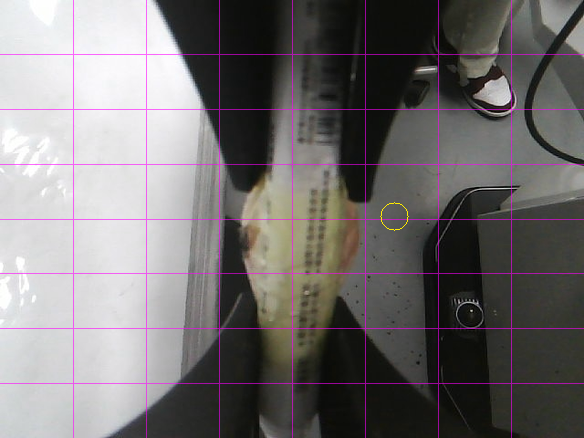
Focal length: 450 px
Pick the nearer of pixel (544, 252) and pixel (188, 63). Going with pixel (188, 63).
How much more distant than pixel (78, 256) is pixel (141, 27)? Approximately 0.044 m.
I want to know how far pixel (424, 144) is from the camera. Estimated at 1.105 m.
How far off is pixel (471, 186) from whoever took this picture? Approximately 1.058 m.
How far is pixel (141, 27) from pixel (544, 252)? Roughly 0.582 m in a straight line.
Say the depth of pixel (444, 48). That's 1.073 m.
